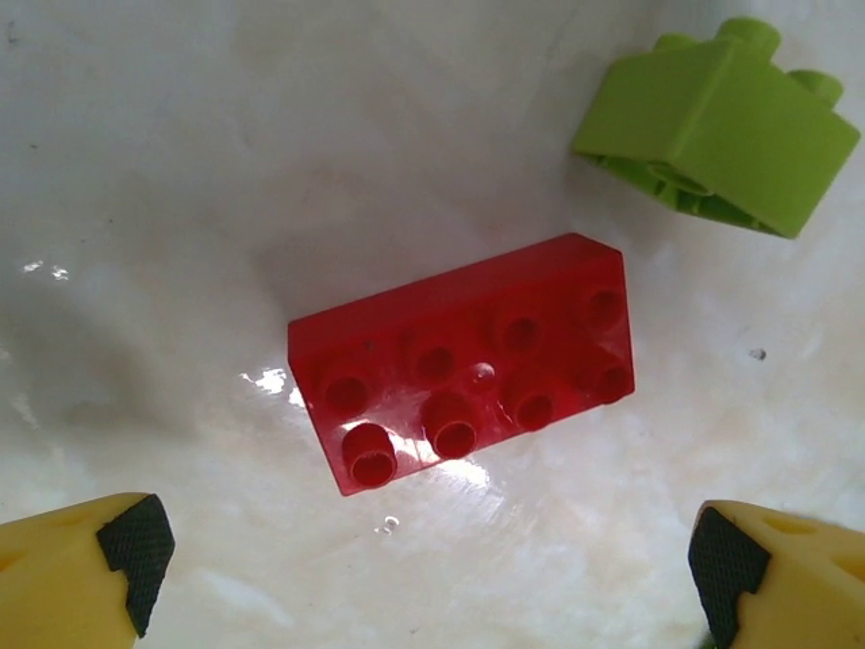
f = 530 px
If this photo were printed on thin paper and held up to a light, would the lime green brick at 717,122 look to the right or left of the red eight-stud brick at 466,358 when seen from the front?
right
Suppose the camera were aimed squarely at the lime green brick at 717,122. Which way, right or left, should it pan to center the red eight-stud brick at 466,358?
left
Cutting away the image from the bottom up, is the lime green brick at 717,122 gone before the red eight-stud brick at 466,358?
no
